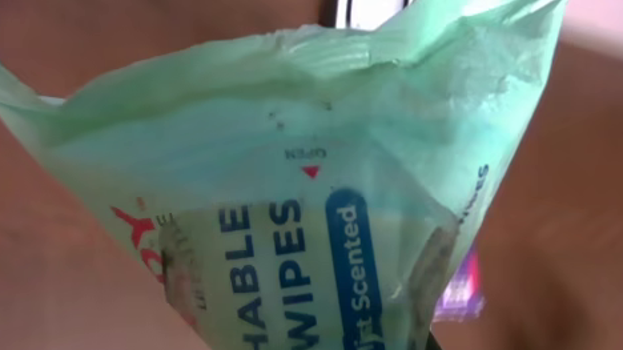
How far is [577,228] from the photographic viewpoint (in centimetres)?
58.0

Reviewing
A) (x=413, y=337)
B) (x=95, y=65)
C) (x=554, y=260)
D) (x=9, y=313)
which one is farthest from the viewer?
(x=554, y=260)

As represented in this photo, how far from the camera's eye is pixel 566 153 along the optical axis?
0.60 m

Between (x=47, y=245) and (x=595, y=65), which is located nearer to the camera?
(x=47, y=245)

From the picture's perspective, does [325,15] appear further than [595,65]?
No

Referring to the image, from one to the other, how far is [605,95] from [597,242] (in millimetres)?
244

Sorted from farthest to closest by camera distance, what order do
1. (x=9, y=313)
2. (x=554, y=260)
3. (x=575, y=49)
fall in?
(x=575, y=49), (x=554, y=260), (x=9, y=313)

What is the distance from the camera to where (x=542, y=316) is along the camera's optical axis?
53.1cm

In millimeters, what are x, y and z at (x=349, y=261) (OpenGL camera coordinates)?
(6, -14, -70)

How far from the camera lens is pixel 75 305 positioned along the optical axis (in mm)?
365

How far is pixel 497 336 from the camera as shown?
0.50 metres

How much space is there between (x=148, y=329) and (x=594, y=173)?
24.64 inches

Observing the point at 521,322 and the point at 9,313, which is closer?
the point at 9,313

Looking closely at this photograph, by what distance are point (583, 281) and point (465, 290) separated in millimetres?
262

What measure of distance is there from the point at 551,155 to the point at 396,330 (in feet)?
2.03

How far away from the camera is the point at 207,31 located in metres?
0.45

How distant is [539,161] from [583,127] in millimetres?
119

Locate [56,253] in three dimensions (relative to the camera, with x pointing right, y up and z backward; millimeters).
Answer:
(-209, -65, -368)

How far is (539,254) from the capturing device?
0.55 meters

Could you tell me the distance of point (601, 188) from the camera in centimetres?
61.4

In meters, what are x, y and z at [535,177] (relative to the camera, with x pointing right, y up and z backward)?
(0.308, -0.004, -0.570)

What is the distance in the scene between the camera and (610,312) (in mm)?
574

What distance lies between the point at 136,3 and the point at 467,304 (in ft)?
1.46
